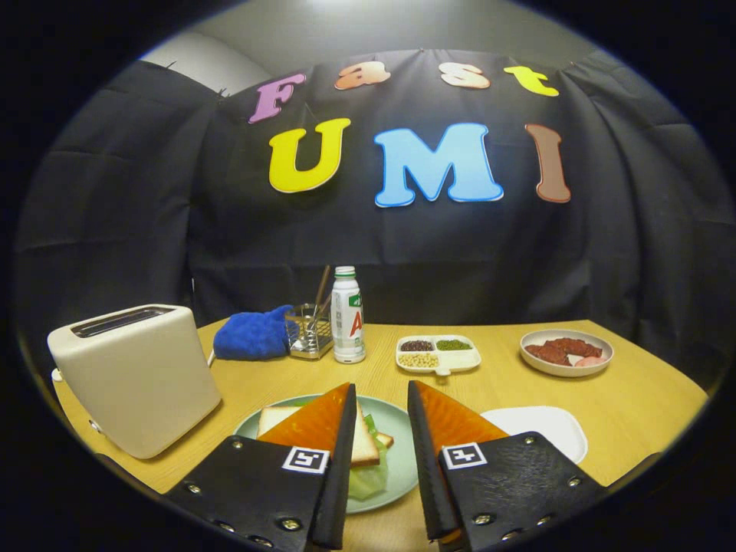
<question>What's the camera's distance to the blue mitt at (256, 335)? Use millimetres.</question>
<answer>approx. 466 millimetres</answer>
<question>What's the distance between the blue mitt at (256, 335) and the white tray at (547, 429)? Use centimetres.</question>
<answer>approx. 53.9 centimetres</answer>
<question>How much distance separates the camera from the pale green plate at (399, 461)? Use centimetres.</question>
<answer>approx. 17.6 centimetres</answer>
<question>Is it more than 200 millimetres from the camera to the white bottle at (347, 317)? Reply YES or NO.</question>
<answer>YES</answer>
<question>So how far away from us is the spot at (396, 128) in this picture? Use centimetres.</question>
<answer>approx. 60.4 centimetres</answer>
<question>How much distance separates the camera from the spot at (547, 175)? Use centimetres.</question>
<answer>approx. 49.9 centimetres</answer>
